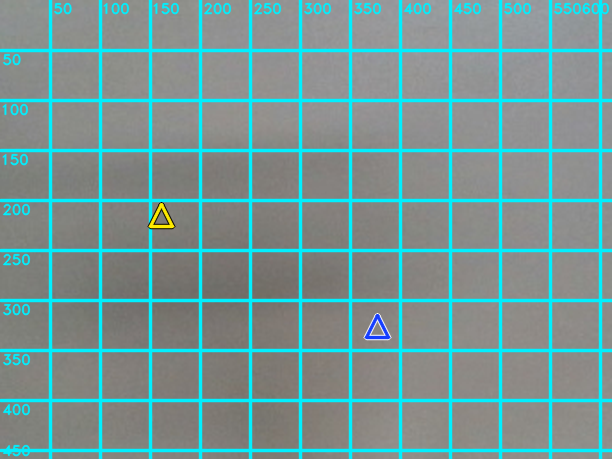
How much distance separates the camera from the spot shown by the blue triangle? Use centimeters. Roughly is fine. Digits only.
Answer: 65
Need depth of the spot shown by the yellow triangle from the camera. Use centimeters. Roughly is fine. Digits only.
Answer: 64
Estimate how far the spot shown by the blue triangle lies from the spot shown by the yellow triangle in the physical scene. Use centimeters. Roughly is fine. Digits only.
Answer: 22
